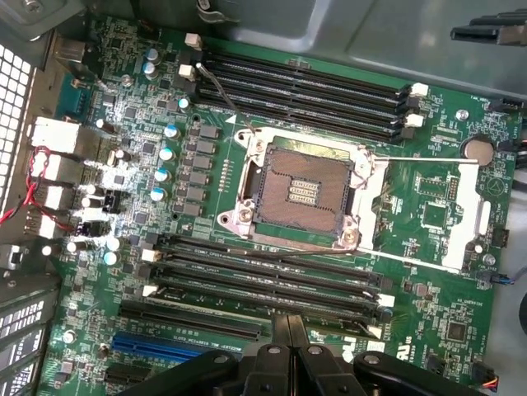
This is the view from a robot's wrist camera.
the empty CPU socket width: 59 mm
